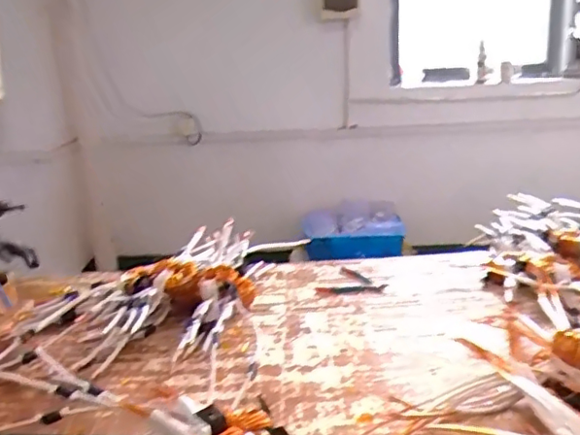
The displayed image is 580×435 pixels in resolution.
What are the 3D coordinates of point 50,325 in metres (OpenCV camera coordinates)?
(-0.449, 0.203, 1.082)

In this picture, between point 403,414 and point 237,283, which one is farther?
point 237,283

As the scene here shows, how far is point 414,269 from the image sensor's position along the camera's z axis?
1.34 metres

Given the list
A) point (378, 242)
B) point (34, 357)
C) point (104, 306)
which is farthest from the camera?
point (378, 242)

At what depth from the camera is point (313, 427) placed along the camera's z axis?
778mm

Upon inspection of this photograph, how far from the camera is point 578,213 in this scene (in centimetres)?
131.8

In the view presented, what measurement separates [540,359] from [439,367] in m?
0.15

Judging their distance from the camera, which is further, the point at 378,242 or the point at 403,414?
the point at 378,242

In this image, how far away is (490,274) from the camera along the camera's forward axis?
118.9cm

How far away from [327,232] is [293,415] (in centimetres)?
219.5

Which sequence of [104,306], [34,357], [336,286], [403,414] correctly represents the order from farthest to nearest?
[336,286] > [104,306] > [34,357] > [403,414]

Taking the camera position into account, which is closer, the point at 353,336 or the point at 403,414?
the point at 403,414

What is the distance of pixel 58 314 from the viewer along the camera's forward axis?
1086mm

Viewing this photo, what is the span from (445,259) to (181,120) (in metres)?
1.83

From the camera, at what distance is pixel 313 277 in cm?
130.1

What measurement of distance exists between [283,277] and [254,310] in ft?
0.62

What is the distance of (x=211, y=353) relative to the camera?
96.3 centimetres

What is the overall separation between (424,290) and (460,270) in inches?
5.66

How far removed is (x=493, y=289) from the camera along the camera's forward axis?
45.70 inches

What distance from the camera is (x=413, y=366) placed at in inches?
36.10

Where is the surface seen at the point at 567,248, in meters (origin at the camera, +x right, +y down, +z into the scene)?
(0.544, 0.060, 1.135)

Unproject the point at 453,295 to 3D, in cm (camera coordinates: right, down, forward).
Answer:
(32.3, 15.5, 114.7)

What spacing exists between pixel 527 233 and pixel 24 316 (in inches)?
41.42
